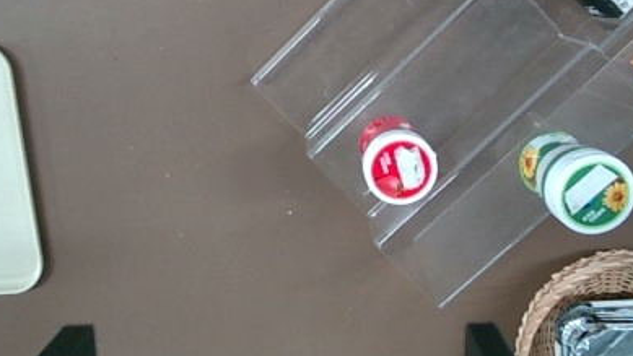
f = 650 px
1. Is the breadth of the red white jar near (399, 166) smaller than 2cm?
no
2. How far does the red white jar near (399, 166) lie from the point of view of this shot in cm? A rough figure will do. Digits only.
42
